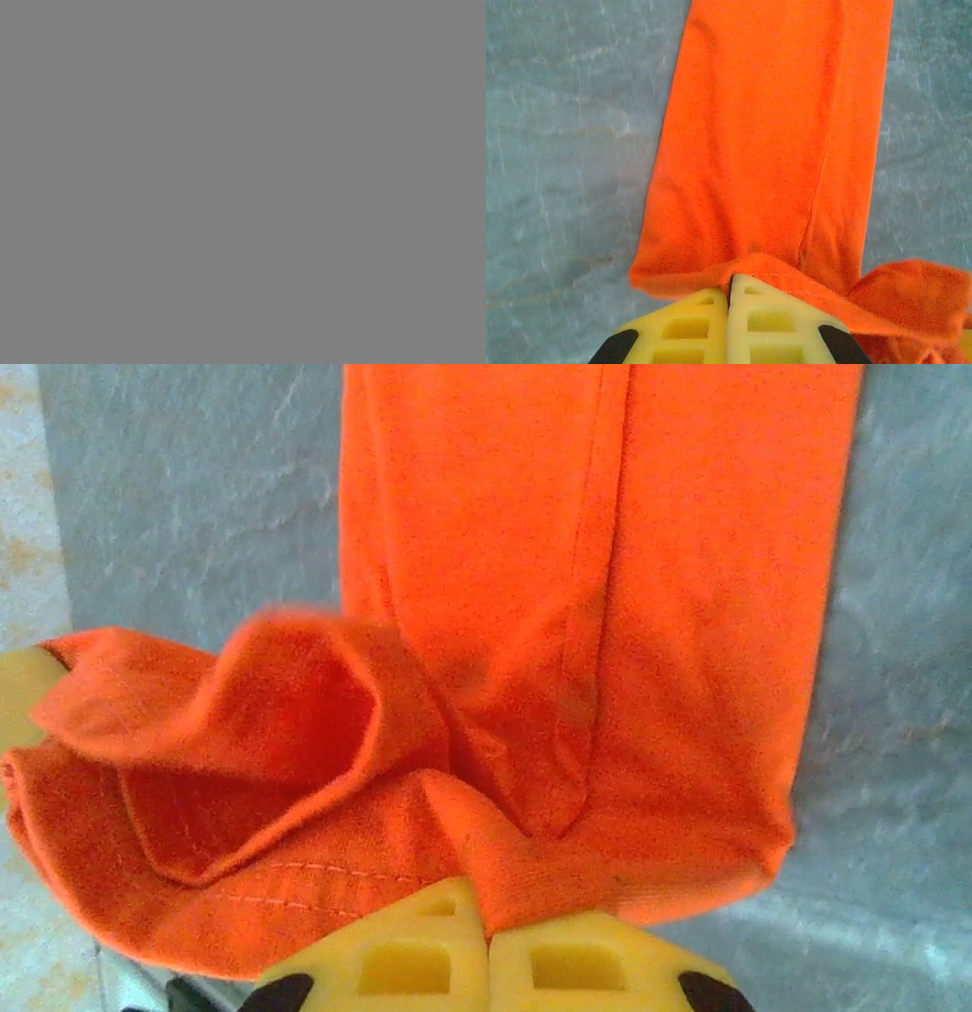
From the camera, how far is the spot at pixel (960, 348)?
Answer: 14.5 centimetres.
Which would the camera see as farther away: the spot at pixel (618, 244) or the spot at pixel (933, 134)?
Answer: The spot at pixel (933, 134).
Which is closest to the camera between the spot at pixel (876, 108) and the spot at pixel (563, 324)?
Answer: The spot at pixel (563, 324).
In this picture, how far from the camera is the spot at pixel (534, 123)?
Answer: 17.3 centimetres.
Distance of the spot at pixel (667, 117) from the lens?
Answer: 19.7 centimetres.
